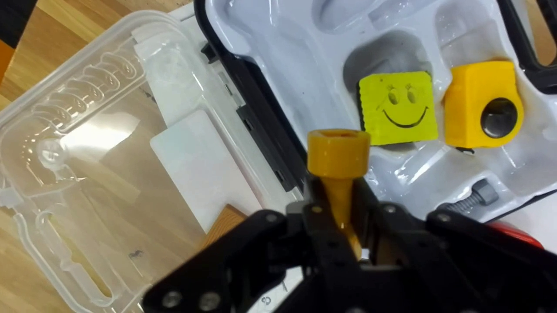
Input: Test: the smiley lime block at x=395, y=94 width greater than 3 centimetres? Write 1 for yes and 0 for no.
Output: 1
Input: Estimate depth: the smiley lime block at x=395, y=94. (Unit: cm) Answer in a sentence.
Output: Looking through the camera, the smiley lime block at x=395, y=94 is about 23 centimetres away.
